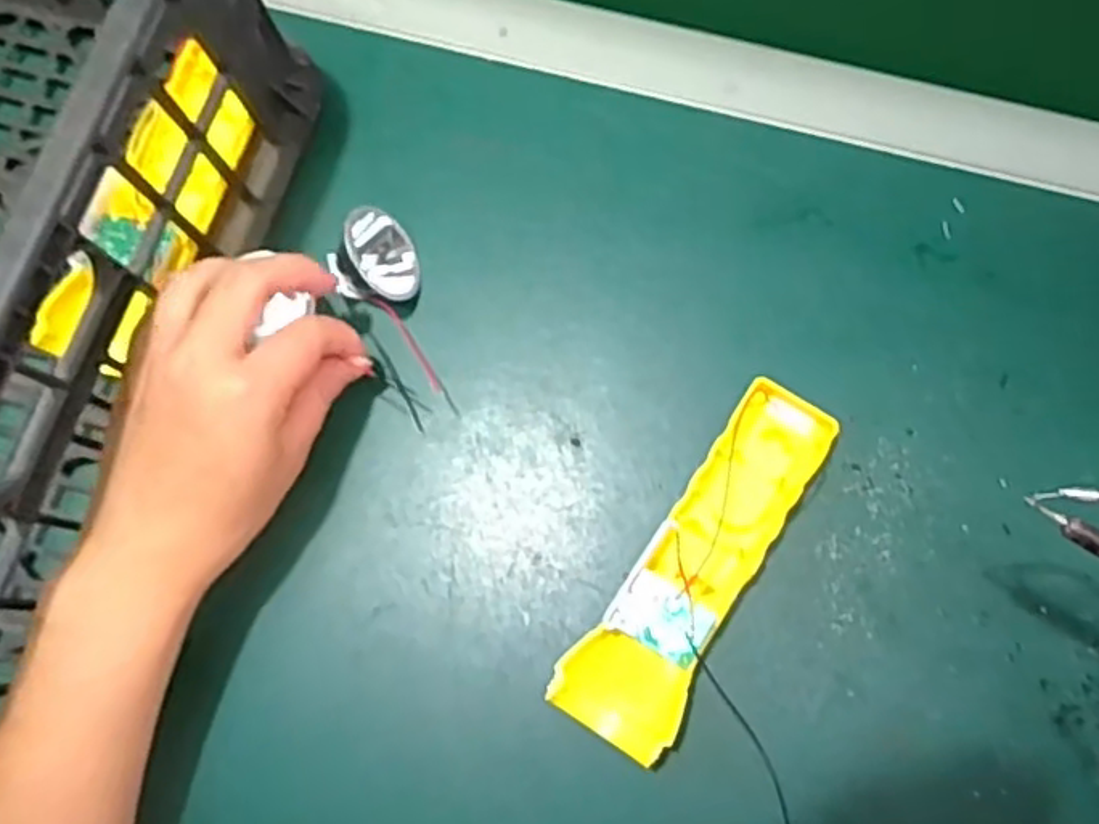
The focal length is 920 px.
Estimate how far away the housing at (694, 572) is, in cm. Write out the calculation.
Edges: (819, 408), (594, 734)
Real size ≈ 16.8 cm
Apparent size = √((819 − 594)² + (734 − 408)²) = 396 px
Depth = focal length × real size / apparent size = 920 × 16.8 / 396 = 39.0 cm
